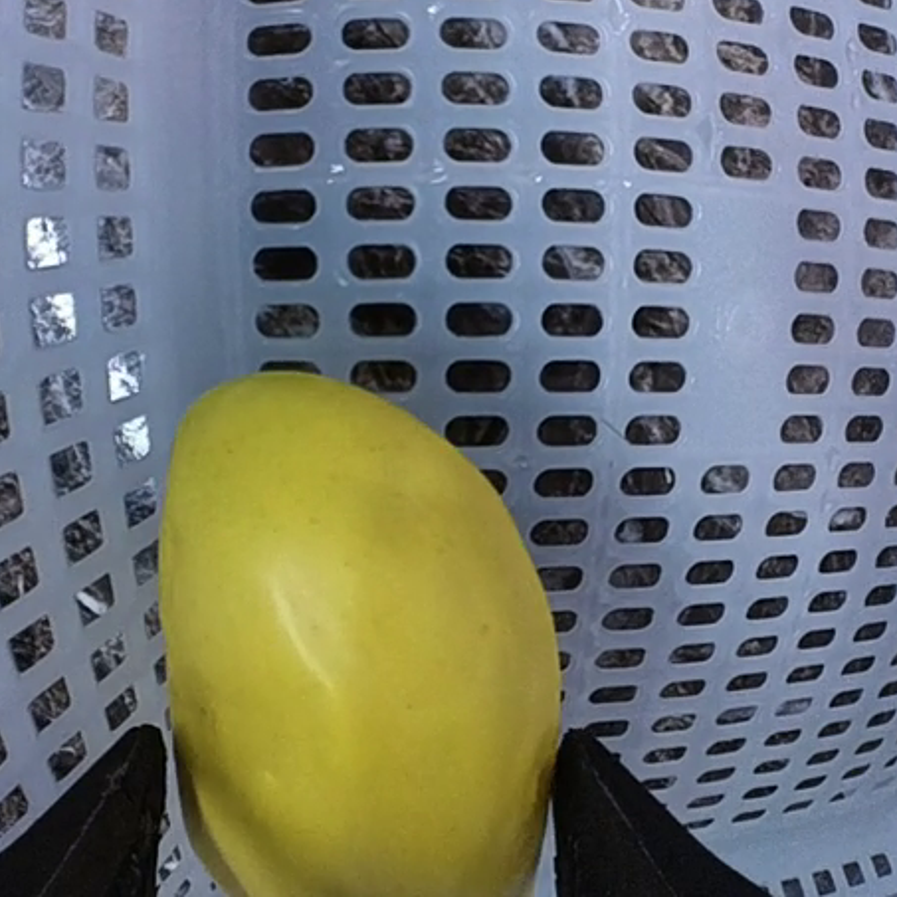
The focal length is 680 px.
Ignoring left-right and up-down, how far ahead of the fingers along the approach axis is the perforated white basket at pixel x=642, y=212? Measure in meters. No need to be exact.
0.05 m
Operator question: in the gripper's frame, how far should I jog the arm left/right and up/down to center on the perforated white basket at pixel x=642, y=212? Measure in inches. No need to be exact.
Right 2 in, up 3 in
